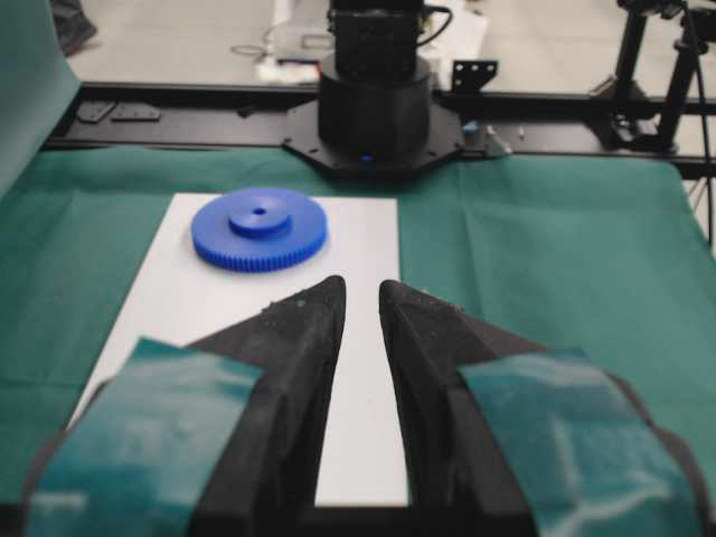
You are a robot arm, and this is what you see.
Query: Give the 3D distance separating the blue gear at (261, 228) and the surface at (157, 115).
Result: Around 11.6 in.
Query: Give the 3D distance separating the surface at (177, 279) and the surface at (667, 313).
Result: Around 15.6 in.
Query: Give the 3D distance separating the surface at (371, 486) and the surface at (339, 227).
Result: Around 11.8 in.
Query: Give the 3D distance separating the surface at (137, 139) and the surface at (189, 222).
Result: Around 6.7 in.
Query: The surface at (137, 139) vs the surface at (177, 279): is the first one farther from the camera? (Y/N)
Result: Y.
